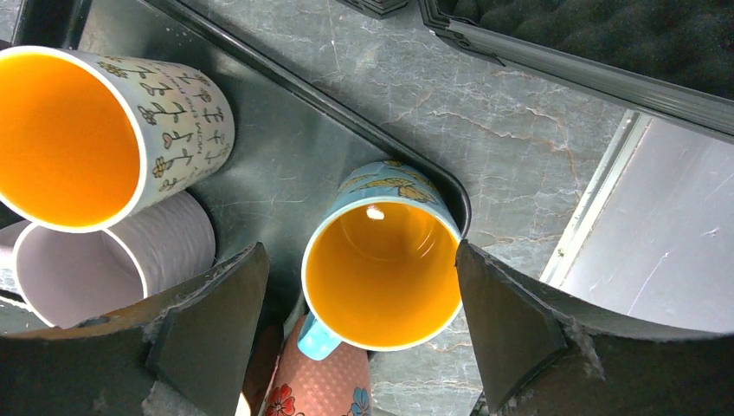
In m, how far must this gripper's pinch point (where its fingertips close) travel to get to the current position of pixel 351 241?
0.15

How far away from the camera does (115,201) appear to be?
210 mm

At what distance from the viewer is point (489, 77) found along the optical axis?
0.26 metres

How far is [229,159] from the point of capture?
0.29 m

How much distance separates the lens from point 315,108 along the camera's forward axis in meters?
0.28

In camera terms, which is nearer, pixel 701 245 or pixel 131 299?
pixel 701 245

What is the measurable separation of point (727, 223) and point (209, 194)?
13.92 inches

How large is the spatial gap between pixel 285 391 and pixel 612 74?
253 millimetres

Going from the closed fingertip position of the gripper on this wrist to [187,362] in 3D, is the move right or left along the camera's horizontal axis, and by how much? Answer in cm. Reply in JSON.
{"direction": "left", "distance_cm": 3.7}

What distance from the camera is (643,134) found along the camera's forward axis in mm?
290

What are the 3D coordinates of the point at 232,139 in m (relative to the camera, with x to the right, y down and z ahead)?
(-0.099, -0.052, 0.277)

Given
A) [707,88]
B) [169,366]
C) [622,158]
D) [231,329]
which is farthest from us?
[622,158]

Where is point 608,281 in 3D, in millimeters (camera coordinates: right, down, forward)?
(196, 58, 299)

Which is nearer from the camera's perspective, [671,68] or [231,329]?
[231,329]

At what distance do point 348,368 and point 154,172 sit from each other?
7.03 inches

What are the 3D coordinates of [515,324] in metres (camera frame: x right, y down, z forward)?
(0.037, 0.029, 0.093)

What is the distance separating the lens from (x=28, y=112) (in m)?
0.19

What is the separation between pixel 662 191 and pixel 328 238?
247mm

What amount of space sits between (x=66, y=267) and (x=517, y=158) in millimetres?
342

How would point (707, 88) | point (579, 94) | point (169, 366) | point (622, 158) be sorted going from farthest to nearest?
point (622, 158), point (579, 94), point (707, 88), point (169, 366)

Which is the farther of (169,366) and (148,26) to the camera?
(148,26)

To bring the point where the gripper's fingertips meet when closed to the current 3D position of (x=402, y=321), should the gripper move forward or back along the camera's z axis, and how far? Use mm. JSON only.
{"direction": "forward", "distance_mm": 63}

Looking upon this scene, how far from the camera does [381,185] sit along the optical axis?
0.20m

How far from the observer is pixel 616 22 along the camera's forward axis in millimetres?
160

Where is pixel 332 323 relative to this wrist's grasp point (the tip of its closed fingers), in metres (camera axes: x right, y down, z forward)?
(-0.016, 0.044, 0.049)

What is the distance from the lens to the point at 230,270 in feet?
0.36

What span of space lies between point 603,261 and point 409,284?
0.587ft
